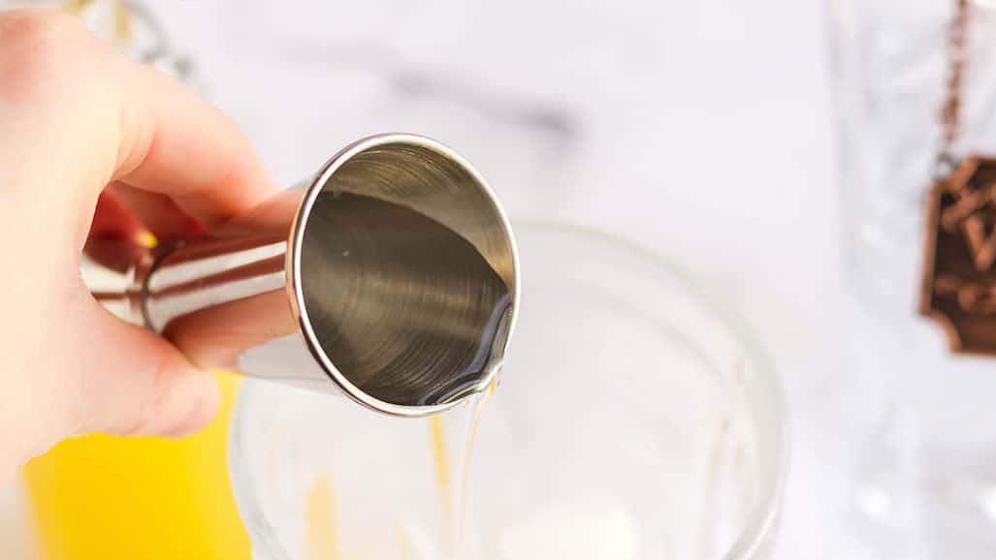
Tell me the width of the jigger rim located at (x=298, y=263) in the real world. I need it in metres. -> 0.041 m
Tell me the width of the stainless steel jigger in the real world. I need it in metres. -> 0.040 m
